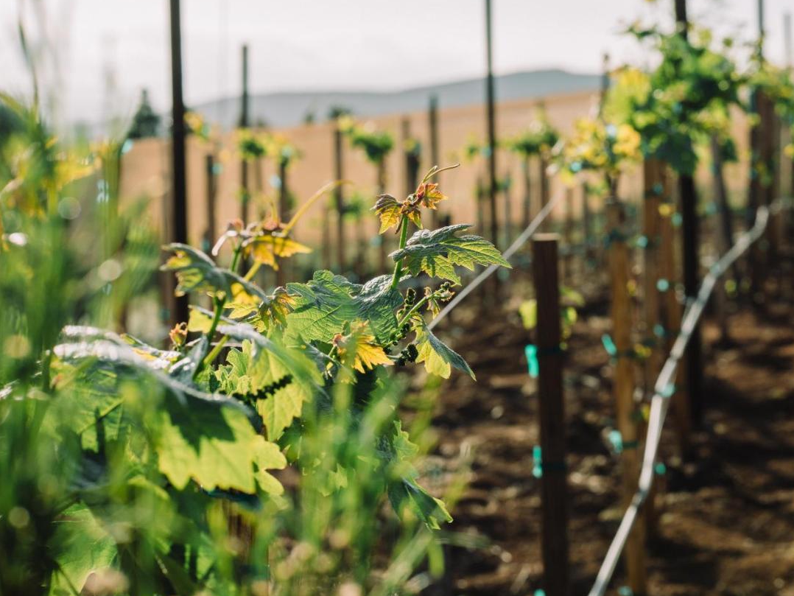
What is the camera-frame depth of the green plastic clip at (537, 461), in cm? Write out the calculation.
Edges: (537, 445), (537, 478)
Actual size parallel to the image plane ≈ 8.8 cm
Size in the image = 478 − 445 = 33 px
Focal length ≈ 970 px
Depth = focal length × actual size ÷ size in the image = 970 × 8.8 ÷ 33 = 258.7 cm
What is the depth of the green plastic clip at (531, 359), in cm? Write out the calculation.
Edges: (530, 343), (533, 378)
Actual size parallel to the image plane ≈ 9.6 cm
Size in the image = √((533 − 530)² + (378 − 343)²) = 35 px
Depth = focal length × actual size ÷ size in the image = 970 × 9.6 ÷ 35 = 266.1 cm
